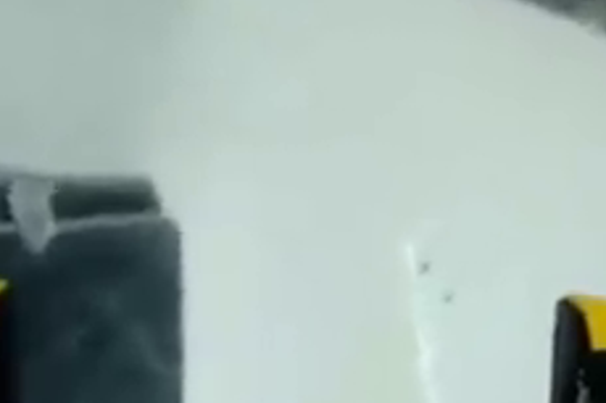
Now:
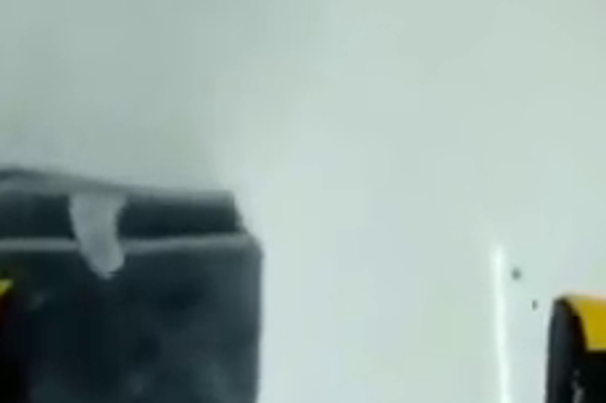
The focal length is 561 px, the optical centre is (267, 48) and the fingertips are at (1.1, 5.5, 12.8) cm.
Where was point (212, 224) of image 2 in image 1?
[134, 205]
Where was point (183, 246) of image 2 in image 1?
[108, 224]
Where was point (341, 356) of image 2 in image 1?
[263, 341]
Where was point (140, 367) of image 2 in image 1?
[75, 334]
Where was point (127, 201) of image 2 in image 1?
[59, 188]
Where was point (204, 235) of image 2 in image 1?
[127, 215]
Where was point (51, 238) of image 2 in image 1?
out of view
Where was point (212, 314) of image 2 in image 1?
[136, 284]
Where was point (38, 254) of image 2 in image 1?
out of view
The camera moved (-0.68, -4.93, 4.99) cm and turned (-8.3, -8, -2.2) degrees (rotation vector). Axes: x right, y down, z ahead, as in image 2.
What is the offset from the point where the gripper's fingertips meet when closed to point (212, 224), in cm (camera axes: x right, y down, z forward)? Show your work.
In image 1: (134, 205)
Lens distortion: small
With the camera's turn undone = (134, 205) rotated by (8.3, 8, 2.2) degrees = (213, 114)
Shift in y = 114 - 224 = -110 px
Pixels from centre = 114 - 48 = 66 px
Depth = (focal length * move down - pixels from centre * move ahead) / shift = (561 * (-4.93) - 66 * 4.99) / (-110) = (-2765.73 - 329.34) / (-110) = -3095.07 / (-110) = 28.1 cm
Right of the camera: about -2.9 cm
Down from the camera: about 9.2 cm
Offset = (right, down, depth) - fingertips = (-2.9, 9.2, 28.1) - (1.1, 5.5, 12.8) = (-4.0, 3.7, 15.3) cm
Would the fingertips close on that exact spot? no
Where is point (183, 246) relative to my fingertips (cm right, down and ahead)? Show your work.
In image 1: (108, 224)
Lens distortion: large, but it has little effect on this depth
With the camera's turn undone = (108, 224) rotated by (8.3, 8, 2.2) degrees = (189, 130)
Shift in y = 130 - 246 = -116 px
Pixels from centre = 130 - 48 = 82 px
Depth = (focal length * move down - pixels from centre * move ahead) / shift = (561 * (-4.93) - 82 * 4.99) / (-116) = (-2765.73 - 409.18) / (-116) = -3174.91 / (-116) = 27.4 cm
Right of the camera: about -4.4 cm
Down from the camera: about 10.2 cm
Offset = (right, down, depth) - fingertips = (-4.4, 10.2, 27.4) - (1.1, 5.5, 12.8) = (-5.5, 4.7, 14.6) cm
Would the fingertips close on that exact spot? no
